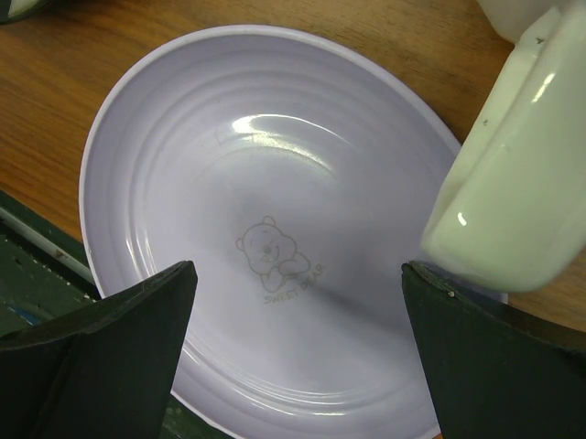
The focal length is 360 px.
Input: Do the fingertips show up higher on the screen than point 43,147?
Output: no
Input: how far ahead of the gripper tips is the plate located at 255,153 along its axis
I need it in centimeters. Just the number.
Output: 4.7
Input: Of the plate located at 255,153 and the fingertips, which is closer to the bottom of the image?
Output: the fingertips
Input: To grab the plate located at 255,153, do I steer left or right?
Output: left
